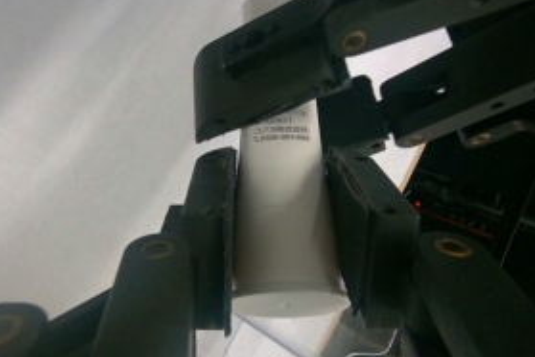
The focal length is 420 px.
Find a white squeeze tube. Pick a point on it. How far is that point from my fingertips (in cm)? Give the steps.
Where the fingertips would meet: at (277, 183), depth ≈ 11.2 cm
White squeeze tube: at (286, 260), depth ≈ 7.5 cm
Ahead = object depth - fingertip depth = 7.5 - 11.2 = -3.7 cm
Right of the fingertips ≈ -0.1 cm
Down from the fingertips ≈ 1.2 cm
Total distance = sqrt(ahead^2 + right^2 + down^2) = sqrt((-3.7)^2 + (-0.1)^2 + 1.2^2) = 3.9 cm
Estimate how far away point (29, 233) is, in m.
0.15
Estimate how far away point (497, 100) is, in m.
0.11
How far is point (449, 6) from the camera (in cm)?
7.7
